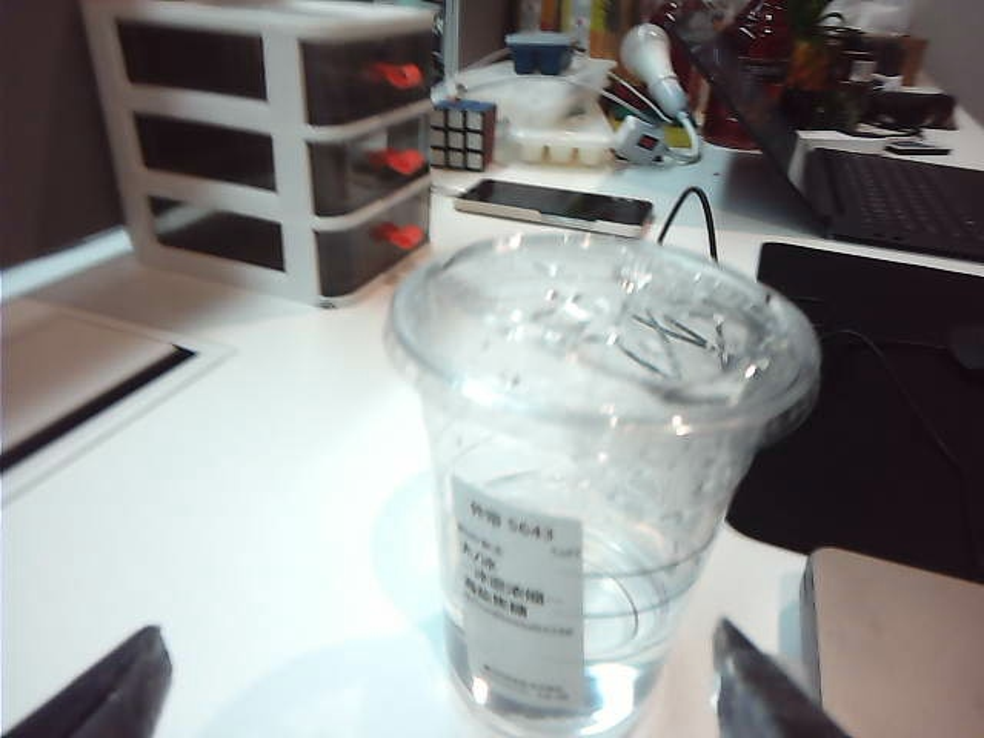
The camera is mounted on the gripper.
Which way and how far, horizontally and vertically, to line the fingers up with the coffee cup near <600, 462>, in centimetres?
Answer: Right: 2.6 cm and up: 0.3 cm
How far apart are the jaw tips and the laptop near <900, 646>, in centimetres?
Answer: 17.1 cm
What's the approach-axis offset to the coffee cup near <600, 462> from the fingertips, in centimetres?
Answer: 3.9 cm
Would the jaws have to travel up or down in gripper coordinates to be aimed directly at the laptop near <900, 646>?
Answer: Down
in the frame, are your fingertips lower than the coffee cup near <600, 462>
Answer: Yes
